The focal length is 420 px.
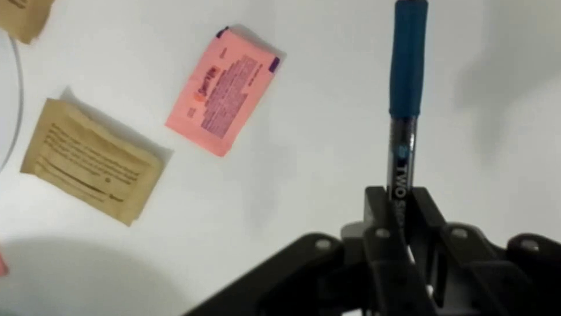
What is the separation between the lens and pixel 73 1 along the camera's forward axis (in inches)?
8.05

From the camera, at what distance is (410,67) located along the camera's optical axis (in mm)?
144

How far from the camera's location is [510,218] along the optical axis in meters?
0.234

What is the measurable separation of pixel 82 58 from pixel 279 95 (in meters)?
0.095

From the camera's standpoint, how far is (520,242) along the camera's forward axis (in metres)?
0.114

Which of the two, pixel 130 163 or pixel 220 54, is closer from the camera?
pixel 220 54

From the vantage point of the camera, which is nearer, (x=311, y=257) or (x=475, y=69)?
(x=311, y=257)

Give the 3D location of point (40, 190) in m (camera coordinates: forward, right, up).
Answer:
(0.241, -0.129, -0.018)

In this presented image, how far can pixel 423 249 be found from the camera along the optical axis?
0.137m

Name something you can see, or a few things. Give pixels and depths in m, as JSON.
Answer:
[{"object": "blue pen", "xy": [407, 58], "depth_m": 0.143}]

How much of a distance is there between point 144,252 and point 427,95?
18.1 cm

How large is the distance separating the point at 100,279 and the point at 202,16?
166 millimetres

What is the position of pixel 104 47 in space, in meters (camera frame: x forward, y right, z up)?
(0.211, -0.083, 0.052)

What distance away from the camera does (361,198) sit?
0.233m

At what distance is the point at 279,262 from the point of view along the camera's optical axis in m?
0.112

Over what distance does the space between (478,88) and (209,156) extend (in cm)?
14.3

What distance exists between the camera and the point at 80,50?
0.212m

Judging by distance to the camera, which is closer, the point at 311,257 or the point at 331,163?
the point at 311,257
